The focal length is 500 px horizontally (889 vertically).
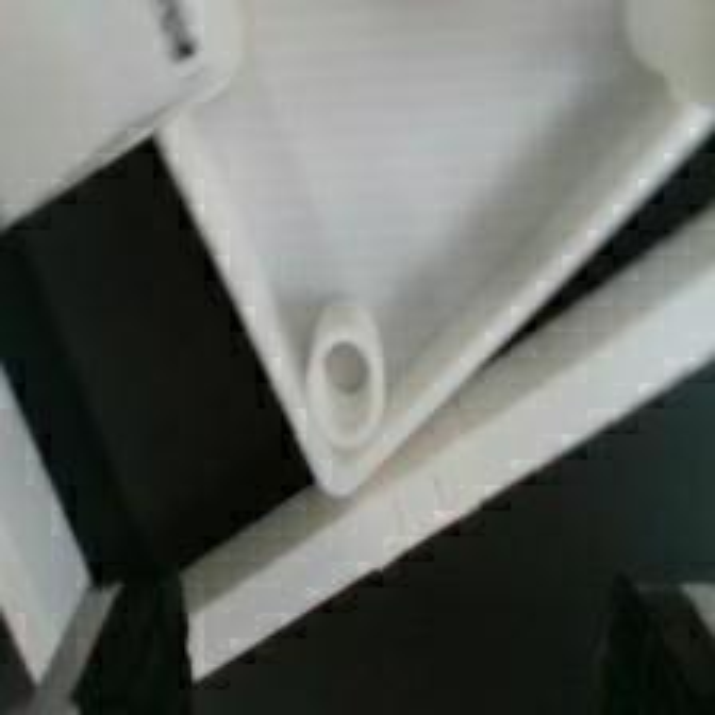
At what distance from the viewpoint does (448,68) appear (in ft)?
0.715

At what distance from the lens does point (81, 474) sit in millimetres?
264

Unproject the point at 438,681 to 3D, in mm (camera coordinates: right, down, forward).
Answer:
(43, 106, 288)

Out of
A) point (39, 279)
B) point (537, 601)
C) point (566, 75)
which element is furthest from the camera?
point (537, 601)

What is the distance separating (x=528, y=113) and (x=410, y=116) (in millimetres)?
52

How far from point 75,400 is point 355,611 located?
15.8 centimetres

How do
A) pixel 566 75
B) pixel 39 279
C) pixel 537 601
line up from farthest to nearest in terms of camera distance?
pixel 537 601, pixel 39 279, pixel 566 75

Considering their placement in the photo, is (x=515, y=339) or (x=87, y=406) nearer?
(x=515, y=339)

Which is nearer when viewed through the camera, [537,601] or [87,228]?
[87,228]

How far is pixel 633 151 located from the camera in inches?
8.78

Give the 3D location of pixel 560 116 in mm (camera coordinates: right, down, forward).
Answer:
(86, -58, 222)

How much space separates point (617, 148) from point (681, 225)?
0.121ft

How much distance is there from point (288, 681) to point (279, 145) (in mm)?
171

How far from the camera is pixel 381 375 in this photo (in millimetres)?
225

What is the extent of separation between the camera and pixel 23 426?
25.8 centimetres

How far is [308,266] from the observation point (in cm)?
23.6

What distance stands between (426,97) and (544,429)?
0.097m

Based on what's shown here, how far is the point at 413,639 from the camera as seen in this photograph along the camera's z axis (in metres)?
0.282

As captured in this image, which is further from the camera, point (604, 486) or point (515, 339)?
point (604, 486)

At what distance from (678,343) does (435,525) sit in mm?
112

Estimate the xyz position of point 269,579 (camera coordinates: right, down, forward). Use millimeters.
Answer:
(-45, 61, 242)

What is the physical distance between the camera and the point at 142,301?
24.4 cm

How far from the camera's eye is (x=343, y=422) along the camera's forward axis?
0.229 m
